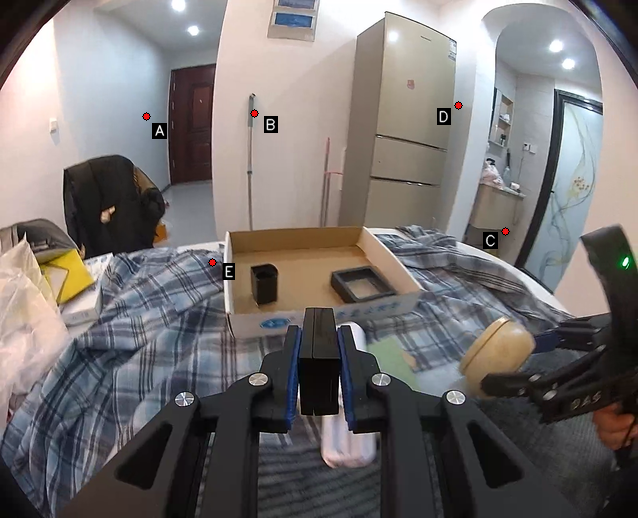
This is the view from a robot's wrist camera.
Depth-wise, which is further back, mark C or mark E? Mark C.
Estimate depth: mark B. Approximately 1.3 m.
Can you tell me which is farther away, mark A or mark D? Mark A.
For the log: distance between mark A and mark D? Approximately 3.6 m.
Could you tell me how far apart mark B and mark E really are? Approximately 1.4 m.
